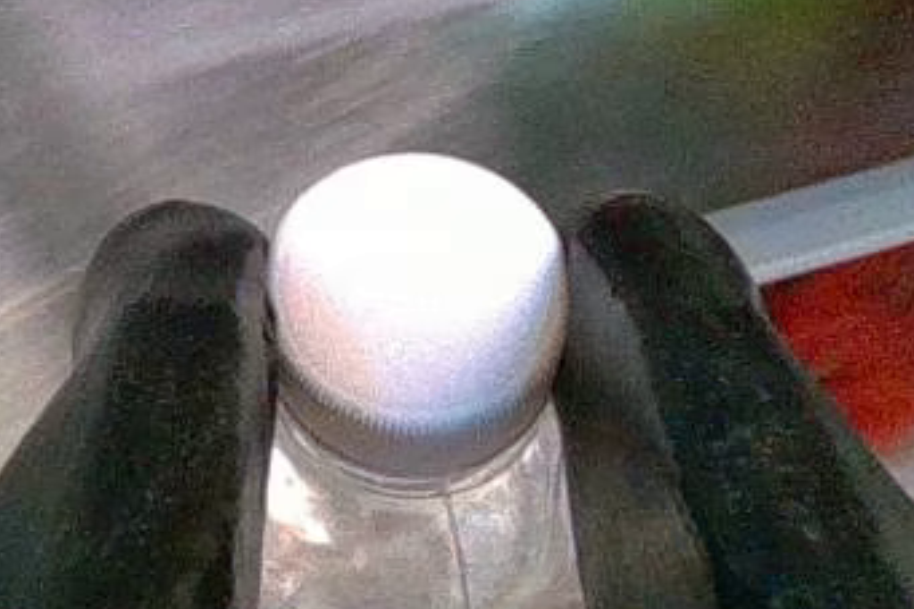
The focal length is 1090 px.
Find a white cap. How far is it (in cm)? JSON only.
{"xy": [414, 269], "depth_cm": 9.1}
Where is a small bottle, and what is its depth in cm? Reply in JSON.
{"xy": [414, 537], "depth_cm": 10.4}
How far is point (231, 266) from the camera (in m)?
0.084
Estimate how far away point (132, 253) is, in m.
0.085
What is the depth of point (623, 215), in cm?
8.7
